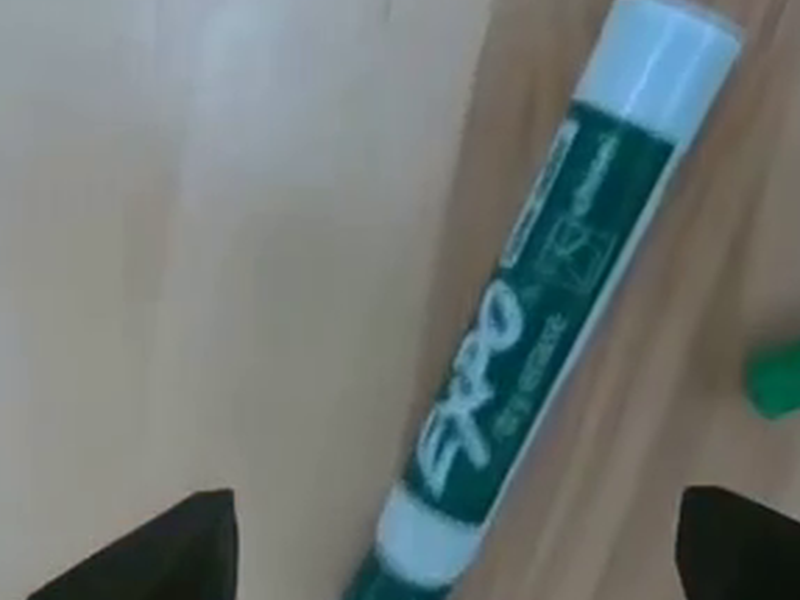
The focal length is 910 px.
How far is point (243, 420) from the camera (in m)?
0.159
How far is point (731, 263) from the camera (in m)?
0.141
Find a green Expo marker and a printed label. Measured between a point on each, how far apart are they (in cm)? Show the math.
Green Expo marker: pixel (667, 46), depth ≈ 11.8 cm
Printed label: pixel (592, 199), depth ≈ 12.3 cm
Gap across the image ≈ 2.1 cm
Depth gap = 12.3 - 11.8 = 0.5 cm
Total distance = sqrt(gap across the image^2 + depth gap^2) = sqrt(2.1^2 + 0.5^2) = 2.2 cm
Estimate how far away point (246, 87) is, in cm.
14.3
